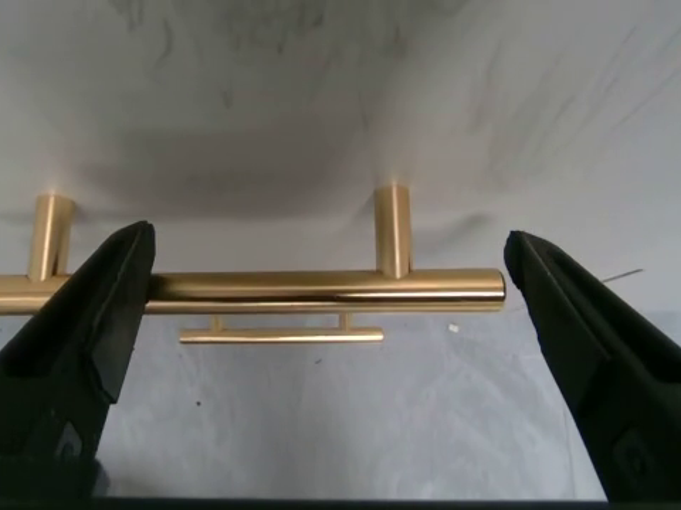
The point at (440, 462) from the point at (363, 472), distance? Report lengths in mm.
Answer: about 82 mm
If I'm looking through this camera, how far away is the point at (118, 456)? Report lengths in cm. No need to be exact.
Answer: about 49 cm
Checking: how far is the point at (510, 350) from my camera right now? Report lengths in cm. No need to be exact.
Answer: about 54 cm
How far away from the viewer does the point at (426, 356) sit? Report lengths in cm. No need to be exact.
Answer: about 53 cm
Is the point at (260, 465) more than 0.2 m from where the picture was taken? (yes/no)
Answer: yes
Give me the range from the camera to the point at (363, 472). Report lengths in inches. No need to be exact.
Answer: about 20 in
